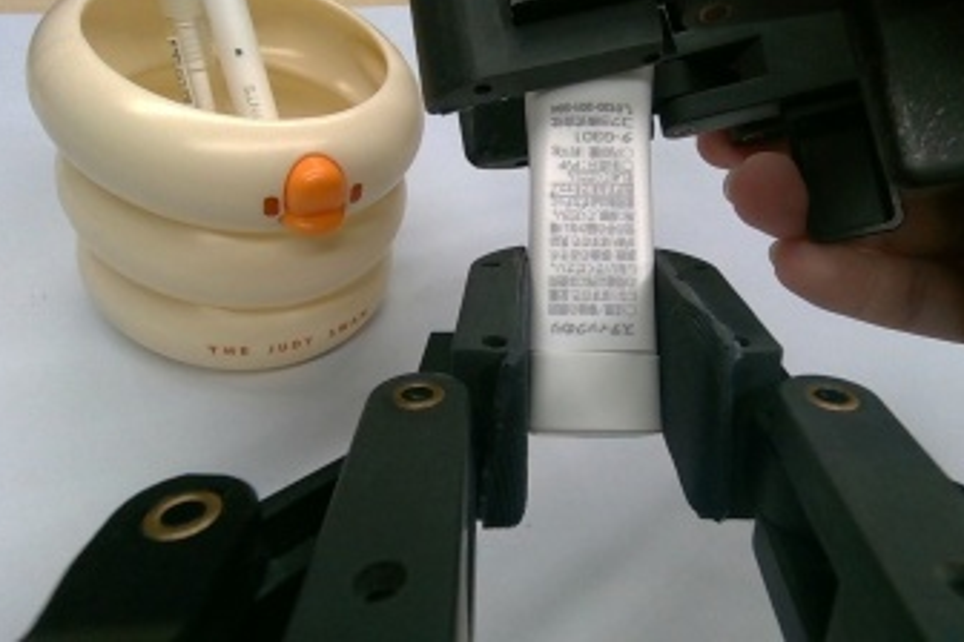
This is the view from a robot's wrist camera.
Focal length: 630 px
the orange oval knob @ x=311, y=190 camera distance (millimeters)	156
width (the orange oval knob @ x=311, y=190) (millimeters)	15
